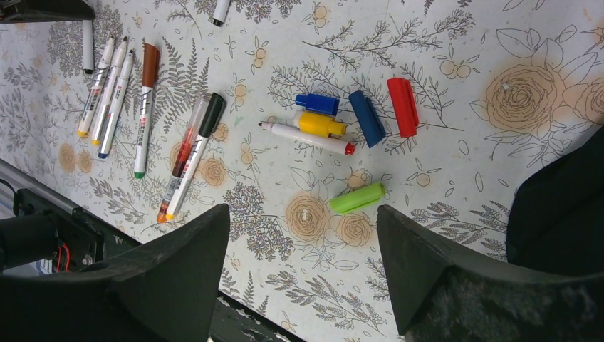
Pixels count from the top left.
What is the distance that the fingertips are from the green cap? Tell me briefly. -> Roughly 9.0 centimeters.
